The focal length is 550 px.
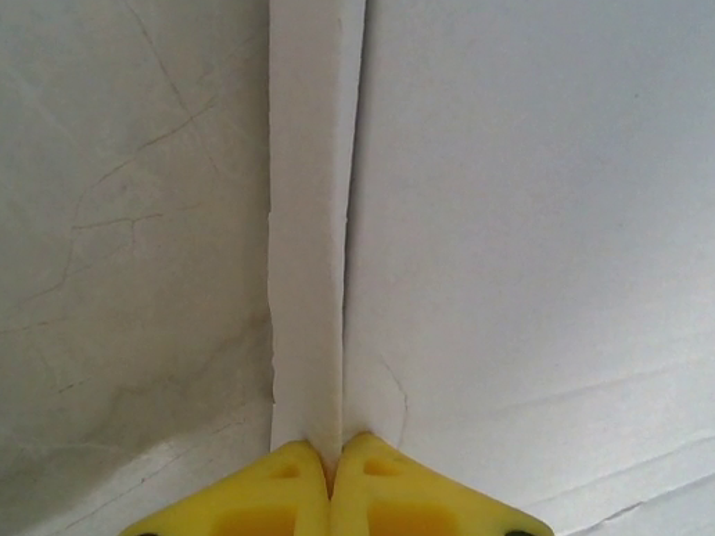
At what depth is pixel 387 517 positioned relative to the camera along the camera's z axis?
71mm

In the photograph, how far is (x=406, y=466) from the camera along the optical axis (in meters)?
0.080

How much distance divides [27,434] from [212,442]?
0.033 metres

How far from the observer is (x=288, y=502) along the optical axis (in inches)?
2.75

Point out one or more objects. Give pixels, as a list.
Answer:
- wide flat panel (554, 212)

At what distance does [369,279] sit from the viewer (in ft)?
0.301

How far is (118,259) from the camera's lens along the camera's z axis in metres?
0.080

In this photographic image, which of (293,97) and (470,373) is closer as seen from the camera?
(293,97)

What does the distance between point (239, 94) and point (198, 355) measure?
0.146 ft

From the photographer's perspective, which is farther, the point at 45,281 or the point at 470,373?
the point at 470,373

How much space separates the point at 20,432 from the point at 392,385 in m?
0.063

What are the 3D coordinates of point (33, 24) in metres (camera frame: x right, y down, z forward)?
(-0.040, -0.030, 0.065)

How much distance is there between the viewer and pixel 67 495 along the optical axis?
8.3 cm

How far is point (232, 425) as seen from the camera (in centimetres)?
10.3

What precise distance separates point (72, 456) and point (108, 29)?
64 millimetres

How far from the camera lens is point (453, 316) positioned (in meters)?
0.108

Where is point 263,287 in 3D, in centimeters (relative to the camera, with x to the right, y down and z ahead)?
(-1.7, 0.4, 10.0)
